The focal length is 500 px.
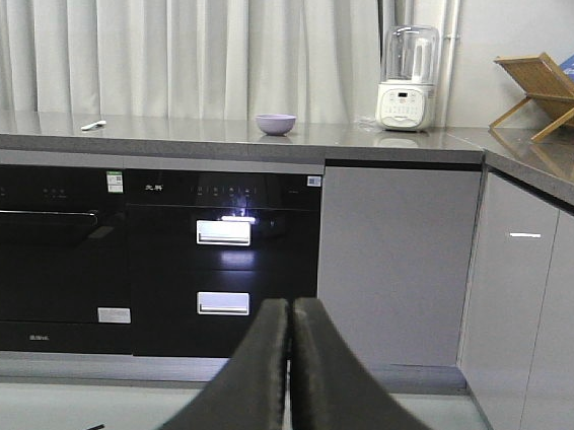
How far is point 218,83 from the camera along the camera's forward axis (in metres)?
2.03

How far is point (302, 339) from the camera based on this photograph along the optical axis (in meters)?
0.10

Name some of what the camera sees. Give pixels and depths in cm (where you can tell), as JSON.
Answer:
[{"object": "corner cabinets", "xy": [535, 308], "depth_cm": 112.8}, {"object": "counter", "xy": [172, 137]}]

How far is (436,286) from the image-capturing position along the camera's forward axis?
151.2 centimetres

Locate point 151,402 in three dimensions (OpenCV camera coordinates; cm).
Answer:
(-42.5, 59.0, 162.0)

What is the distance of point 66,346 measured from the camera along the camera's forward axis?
65.62 inches

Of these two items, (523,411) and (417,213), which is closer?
(523,411)

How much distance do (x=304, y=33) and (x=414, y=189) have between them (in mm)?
809

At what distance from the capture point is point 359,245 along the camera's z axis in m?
1.54

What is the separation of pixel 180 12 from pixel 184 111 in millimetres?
370

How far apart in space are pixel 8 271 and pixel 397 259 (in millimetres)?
1181

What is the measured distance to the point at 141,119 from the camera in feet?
6.35

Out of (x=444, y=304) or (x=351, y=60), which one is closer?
(x=444, y=304)

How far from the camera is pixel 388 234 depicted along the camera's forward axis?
1.46 meters

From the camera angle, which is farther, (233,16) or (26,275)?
(233,16)

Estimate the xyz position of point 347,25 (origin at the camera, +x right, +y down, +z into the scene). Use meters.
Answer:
(0.222, -0.696, 1.865)

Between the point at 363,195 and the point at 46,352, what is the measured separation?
1141mm

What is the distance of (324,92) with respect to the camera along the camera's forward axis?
2021 mm
